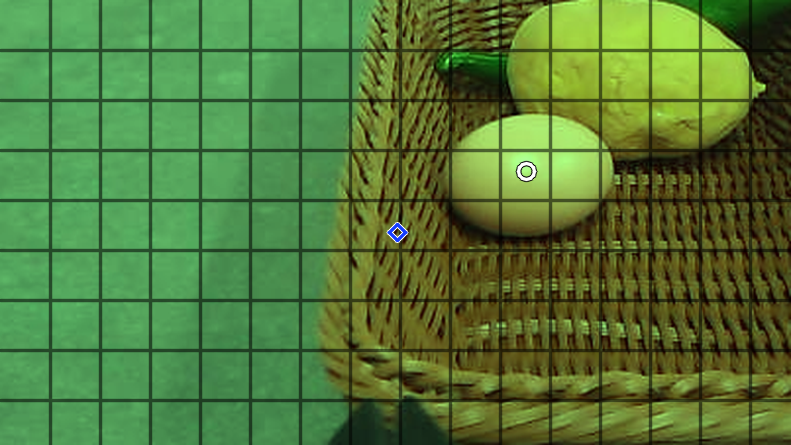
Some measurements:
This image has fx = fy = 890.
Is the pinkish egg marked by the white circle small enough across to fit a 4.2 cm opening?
No.
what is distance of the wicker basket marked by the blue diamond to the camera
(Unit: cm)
27.1 cm.
